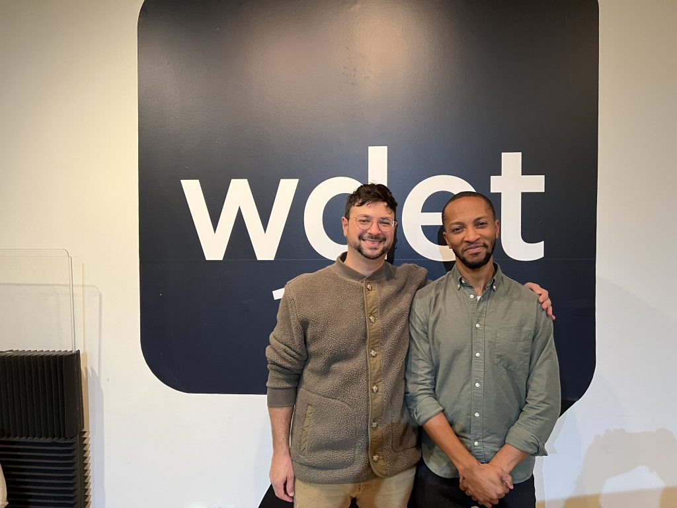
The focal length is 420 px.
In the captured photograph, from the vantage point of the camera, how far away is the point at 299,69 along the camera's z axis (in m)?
1.81

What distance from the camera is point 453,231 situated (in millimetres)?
1338

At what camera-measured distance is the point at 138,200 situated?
1.90 meters

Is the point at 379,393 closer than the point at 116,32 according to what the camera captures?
Yes

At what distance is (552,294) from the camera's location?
1.77 metres

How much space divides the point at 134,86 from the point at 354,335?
151 centimetres

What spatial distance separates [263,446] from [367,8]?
1.98 meters

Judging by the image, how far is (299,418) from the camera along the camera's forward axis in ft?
4.55

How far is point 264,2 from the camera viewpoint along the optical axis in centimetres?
181

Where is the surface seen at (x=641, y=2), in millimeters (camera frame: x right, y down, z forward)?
(1250, -1035, 1723)

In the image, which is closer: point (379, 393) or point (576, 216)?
point (379, 393)

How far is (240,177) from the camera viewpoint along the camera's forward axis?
1.85 m

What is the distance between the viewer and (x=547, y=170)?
5.73 ft

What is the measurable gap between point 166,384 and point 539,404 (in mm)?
1554

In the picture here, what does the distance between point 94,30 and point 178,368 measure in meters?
1.58

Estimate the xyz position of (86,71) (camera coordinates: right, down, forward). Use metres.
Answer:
(-1.15, -0.83, 1.91)

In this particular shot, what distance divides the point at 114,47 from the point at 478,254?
1826 millimetres

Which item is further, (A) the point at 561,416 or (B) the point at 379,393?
(A) the point at 561,416

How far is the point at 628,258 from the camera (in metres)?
1.76

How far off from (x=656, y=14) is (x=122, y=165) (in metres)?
2.38

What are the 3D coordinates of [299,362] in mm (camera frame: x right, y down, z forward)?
(-129, 363, 1393)
